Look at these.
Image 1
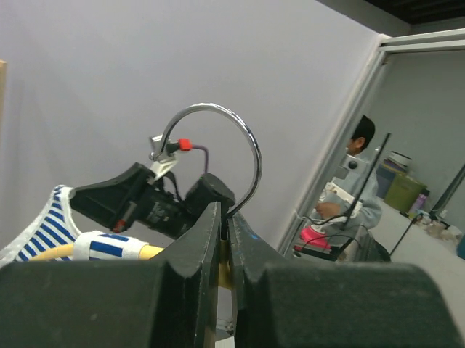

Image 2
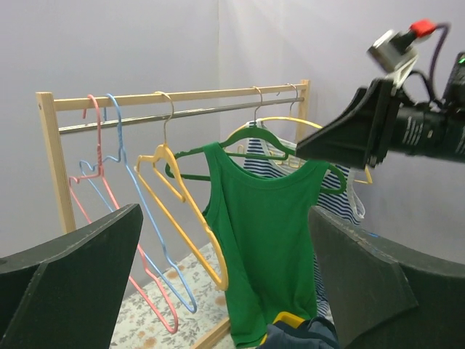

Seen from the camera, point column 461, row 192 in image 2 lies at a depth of 626 millimeters.
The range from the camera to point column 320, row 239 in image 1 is 1542 millimeters.
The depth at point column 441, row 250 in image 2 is 684 millimeters.
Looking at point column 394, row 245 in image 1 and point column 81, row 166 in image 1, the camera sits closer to point column 81, row 166 in image 1.
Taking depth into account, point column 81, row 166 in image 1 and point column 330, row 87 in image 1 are 634 millimeters apart.
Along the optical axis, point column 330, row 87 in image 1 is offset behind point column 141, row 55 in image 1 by 96 millimeters.
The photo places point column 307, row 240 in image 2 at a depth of 654 millimeters.
